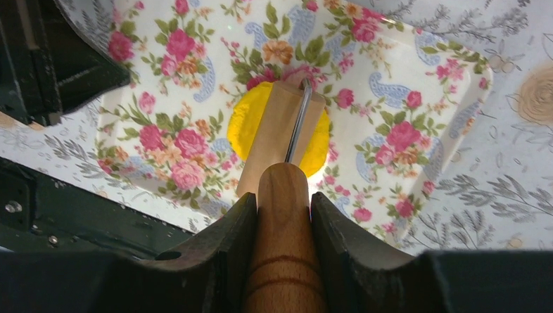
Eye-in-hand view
[request] From where the camera sits, does pixel (241,257) lie nearer than pixel (15,104)?
[reply] yes
[request] Going by depth from the camera, is pixel (539,140) the nearer one relative to pixel (96,103)?
[reply] yes
[request] Which is at a greater distance from the camera, pixel (531,43) or pixel (487,244)?
[reply] pixel (487,244)
[request] Estimate the distance that separates pixel (15,104) and pixel (96,103). In inches, please.
[reply] about 4.6 in
[request] What is the depth value of pixel (390,76)? In inches, please.
[reply] about 9.3 in
